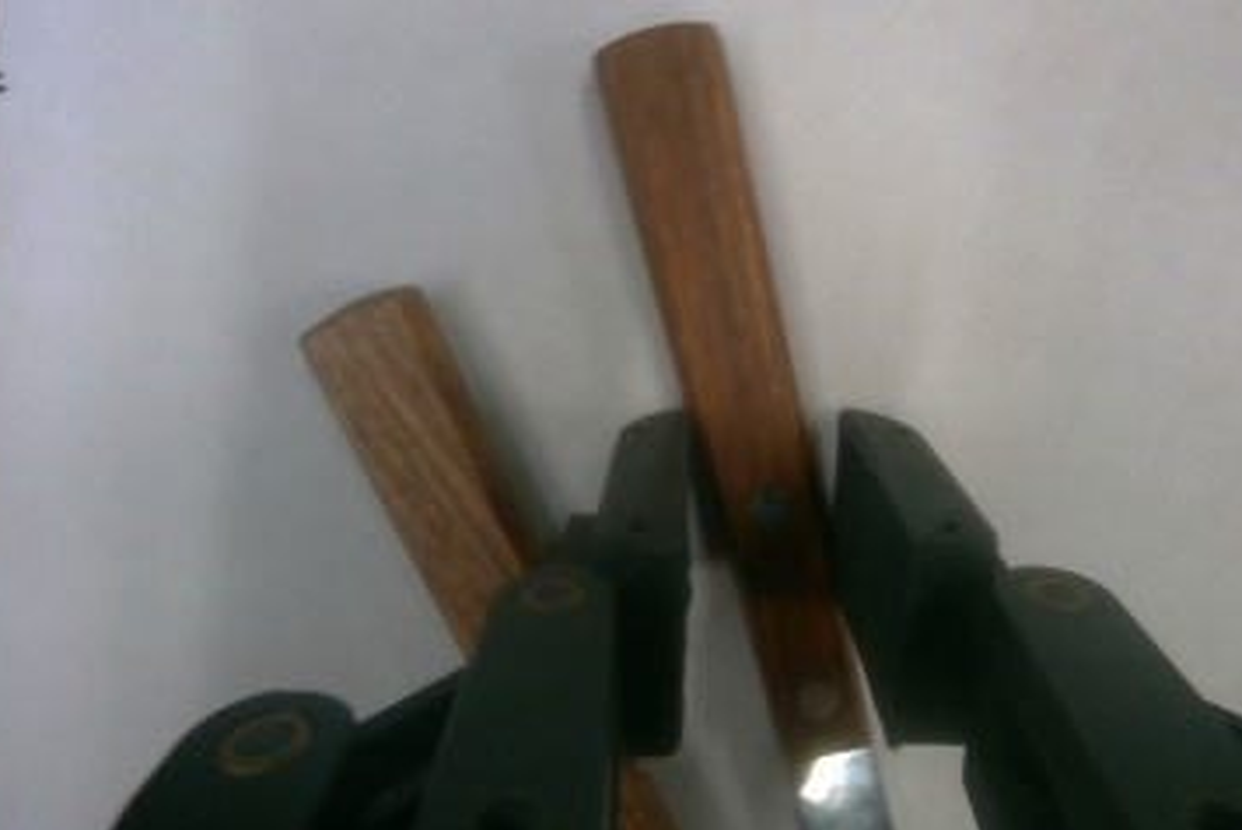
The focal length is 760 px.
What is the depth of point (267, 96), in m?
0.10
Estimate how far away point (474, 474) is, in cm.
9.7
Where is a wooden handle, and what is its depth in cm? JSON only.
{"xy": [662, 68], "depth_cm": 9.0}
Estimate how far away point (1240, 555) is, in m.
0.11
